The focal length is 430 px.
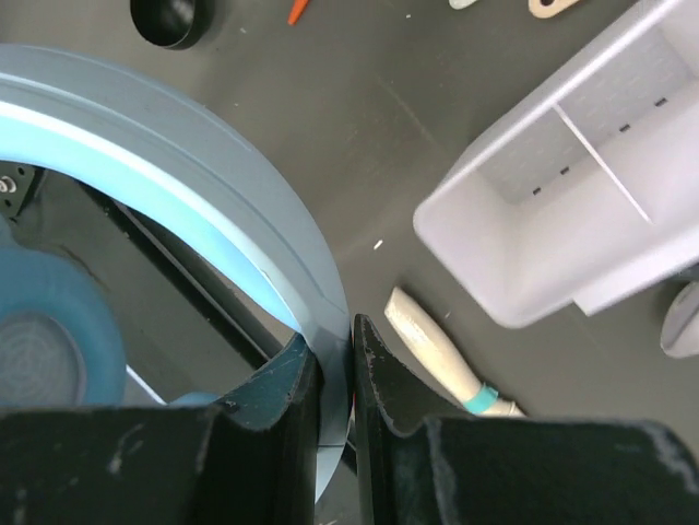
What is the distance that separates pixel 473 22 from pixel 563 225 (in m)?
0.105

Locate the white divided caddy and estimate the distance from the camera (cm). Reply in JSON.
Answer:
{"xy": [569, 197], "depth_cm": 18.3}

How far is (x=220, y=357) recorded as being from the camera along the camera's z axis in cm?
35.1

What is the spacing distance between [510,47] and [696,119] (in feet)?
0.279

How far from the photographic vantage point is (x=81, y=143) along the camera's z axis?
8.8 centimetres

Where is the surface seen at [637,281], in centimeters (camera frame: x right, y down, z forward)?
(8.2, 0.4, 12.1)

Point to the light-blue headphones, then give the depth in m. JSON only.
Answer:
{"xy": [208, 164], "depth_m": 0.096}

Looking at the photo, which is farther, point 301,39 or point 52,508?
point 301,39

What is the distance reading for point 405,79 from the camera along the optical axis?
0.216 meters

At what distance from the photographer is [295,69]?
0.232 meters

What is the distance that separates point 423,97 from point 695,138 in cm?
11.6

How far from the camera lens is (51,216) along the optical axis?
34.4 centimetres

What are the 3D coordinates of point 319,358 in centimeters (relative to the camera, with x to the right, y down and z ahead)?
(-0.8, 2.4, 11.2)

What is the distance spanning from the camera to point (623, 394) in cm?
25.1

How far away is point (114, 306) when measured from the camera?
0.364 m

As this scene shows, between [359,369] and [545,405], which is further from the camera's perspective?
[545,405]

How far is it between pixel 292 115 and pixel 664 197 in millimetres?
186

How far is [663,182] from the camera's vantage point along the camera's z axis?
134 millimetres

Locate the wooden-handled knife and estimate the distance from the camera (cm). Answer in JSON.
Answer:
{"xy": [437, 350], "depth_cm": 26.8}

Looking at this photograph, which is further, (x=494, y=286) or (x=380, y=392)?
(x=494, y=286)
